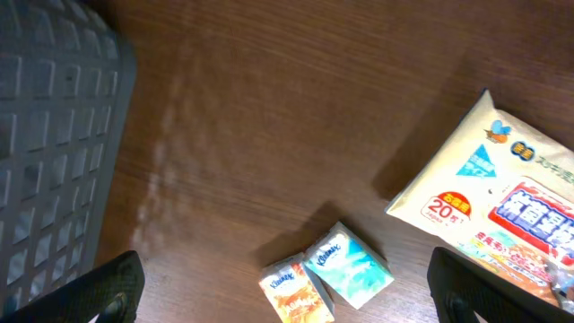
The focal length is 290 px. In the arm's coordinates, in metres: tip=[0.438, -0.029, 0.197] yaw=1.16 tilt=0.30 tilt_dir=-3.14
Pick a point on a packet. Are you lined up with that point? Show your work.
Packet: at (487, 197)
Where the gripper would land: (311, 160)
Offset right in the picture ≈ 0.154 m
Offset up in the picture ≈ -0.023 m
Picture right, in the arm's axes = (cos(yaw), sin(yaw)) = (cos(1.16), sin(1.16)) = (0.399, 0.917)
Picture up, in the arm's axes = (-sin(yaw), cos(yaw)) = (-0.917, 0.399)
Move = offset right × picture right + offset up × picture up = 0.154 × (0.399, 0.917) + (-0.023) × (-0.917, 0.399) = (0.083, 0.132) m
Target = tip + move = (0.438, -0.029) + (0.083, 0.132) = (0.521, 0.103) m
Length of the move = √(0.083² + 0.132²) = 0.156 m
Lined up (within 0.02 m)? 0.156 ≥ 0.02, so no
